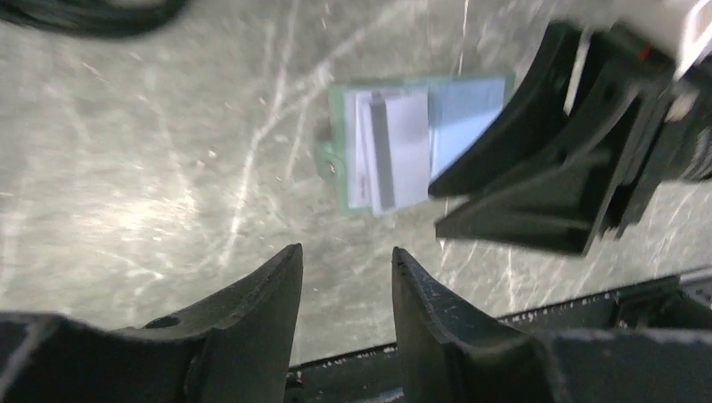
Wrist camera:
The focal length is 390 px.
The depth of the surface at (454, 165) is 24 cm.
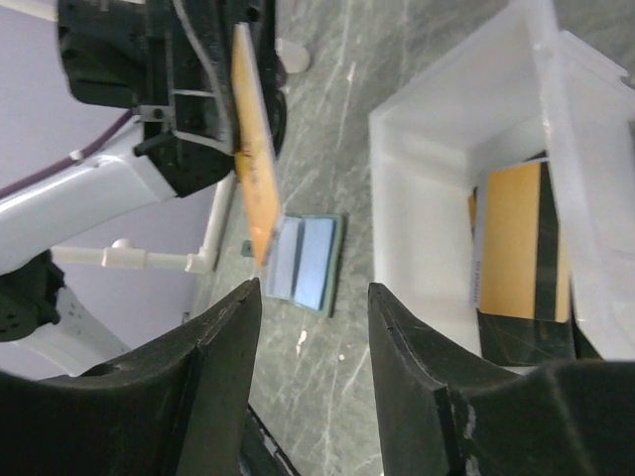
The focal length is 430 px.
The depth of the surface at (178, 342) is 9 cm.
